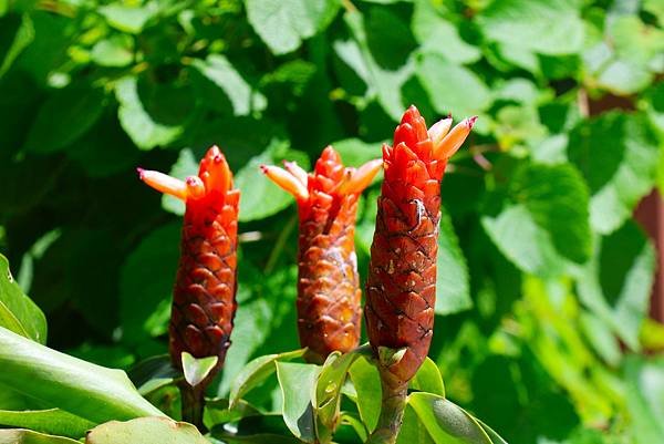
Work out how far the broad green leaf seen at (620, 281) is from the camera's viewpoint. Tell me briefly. 94.1 cm.
